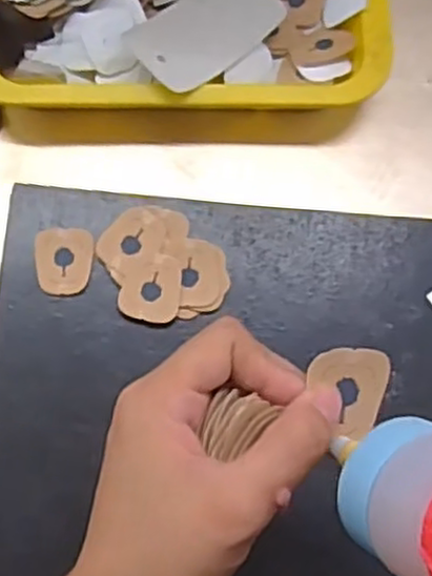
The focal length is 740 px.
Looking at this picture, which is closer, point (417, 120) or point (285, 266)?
point (285, 266)

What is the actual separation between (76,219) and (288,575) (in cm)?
23.0

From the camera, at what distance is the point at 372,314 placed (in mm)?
436

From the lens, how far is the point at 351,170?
468 mm

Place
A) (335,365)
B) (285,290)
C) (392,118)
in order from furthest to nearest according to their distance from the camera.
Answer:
(392,118)
(285,290)
(335,365)

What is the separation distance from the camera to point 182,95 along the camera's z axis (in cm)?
43.7

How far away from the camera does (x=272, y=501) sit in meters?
0.239

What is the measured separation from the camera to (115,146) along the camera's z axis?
46.5 centimetres

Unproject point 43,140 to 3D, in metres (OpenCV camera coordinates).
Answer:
(-0.110, -0.094, 0.466)

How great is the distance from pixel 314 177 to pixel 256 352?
0.224 metres

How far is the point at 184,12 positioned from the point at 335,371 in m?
0.277

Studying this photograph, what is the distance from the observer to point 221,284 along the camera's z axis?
42.6 cm

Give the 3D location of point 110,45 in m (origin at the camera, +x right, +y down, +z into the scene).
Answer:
(-0.065, -0.148, 0.450)

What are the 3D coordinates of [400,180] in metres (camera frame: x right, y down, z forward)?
(0.114, -0.067, 0.472)

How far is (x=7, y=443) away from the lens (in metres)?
0.407

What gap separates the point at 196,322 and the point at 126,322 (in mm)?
40

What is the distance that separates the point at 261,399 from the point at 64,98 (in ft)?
0.857

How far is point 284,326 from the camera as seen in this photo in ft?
1.416

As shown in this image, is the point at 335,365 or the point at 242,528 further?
the point at 335,365

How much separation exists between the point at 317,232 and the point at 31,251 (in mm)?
169

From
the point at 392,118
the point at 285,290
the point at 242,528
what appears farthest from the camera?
the point at 392,118

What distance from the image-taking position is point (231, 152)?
461 mm
